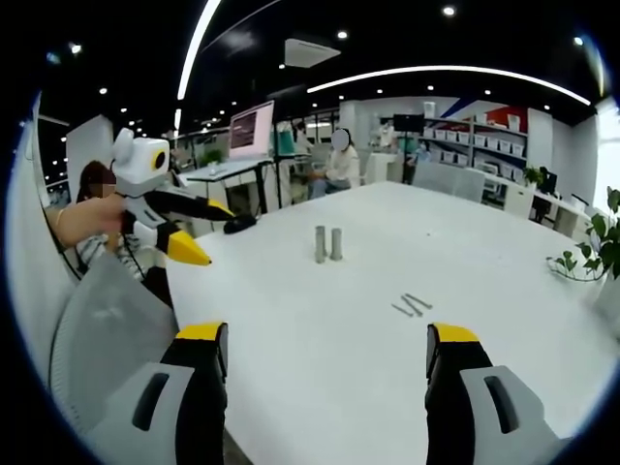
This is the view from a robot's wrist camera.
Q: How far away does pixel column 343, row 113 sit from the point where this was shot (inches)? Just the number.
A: 214.9
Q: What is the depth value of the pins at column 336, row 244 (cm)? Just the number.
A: 40.7
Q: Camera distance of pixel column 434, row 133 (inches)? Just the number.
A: 168.2
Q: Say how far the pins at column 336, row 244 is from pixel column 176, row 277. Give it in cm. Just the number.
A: 35.6
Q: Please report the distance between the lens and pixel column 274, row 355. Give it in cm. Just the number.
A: 22.3
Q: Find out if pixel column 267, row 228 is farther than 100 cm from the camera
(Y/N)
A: N
